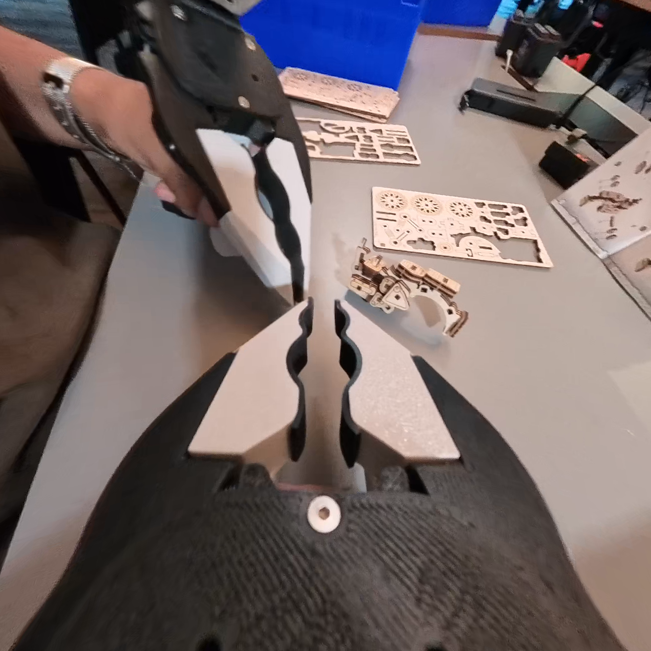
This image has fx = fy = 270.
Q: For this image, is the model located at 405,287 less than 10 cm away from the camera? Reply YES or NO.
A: NO.
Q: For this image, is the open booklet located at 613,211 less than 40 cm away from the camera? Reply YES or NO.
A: YES.
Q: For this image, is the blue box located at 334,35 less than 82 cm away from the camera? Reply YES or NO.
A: YES.
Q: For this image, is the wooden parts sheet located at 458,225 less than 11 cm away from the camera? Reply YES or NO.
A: NO.
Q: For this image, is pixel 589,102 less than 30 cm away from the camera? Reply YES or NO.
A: NO.
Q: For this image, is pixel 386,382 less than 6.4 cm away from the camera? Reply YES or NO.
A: NO.
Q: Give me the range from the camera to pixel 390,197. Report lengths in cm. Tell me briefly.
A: The depth is 28.4 cm.
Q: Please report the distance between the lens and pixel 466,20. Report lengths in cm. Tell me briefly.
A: Depth: 64.4 cm.
